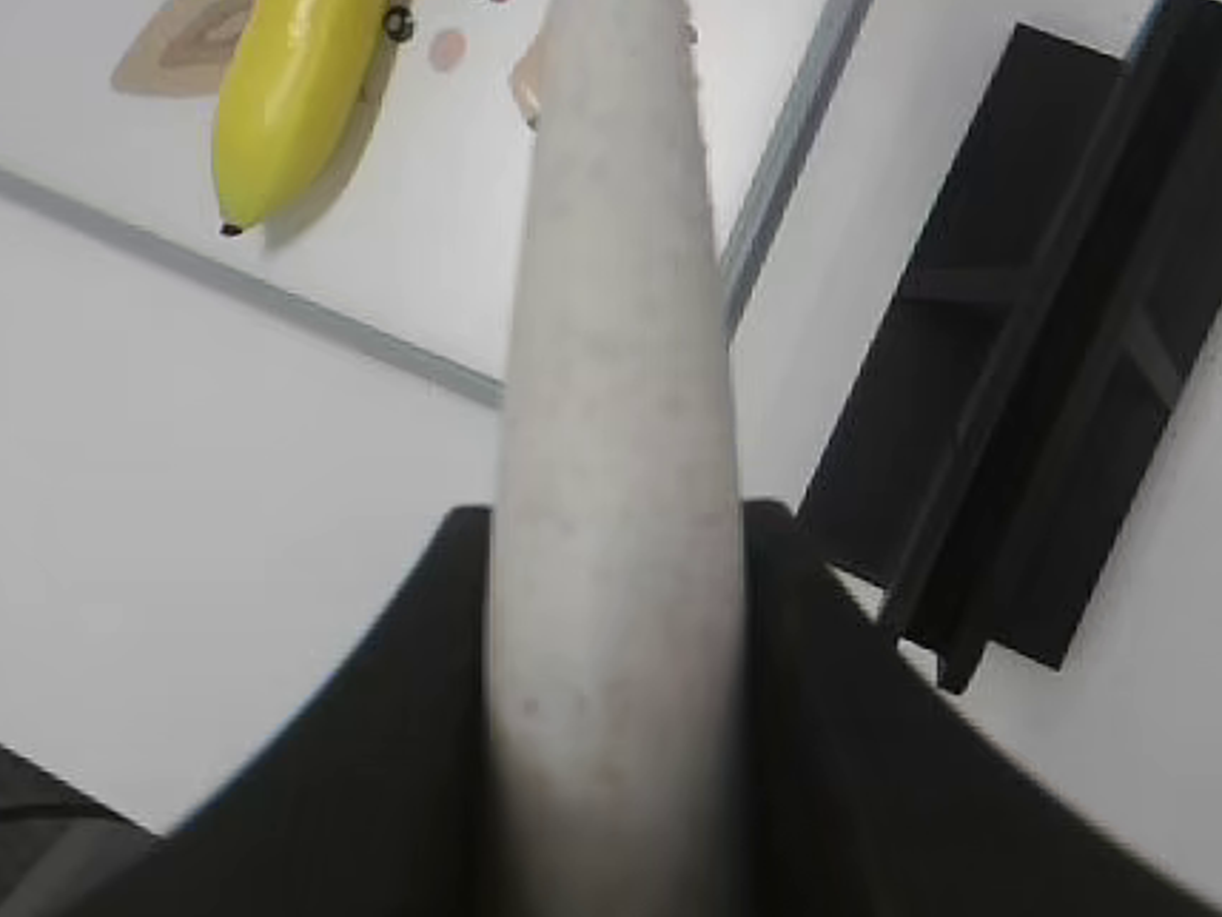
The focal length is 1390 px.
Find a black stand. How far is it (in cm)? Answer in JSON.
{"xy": [1106, 192], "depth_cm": 25.9}
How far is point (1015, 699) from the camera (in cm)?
37.6
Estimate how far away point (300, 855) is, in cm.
7.1
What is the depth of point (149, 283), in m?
0.436
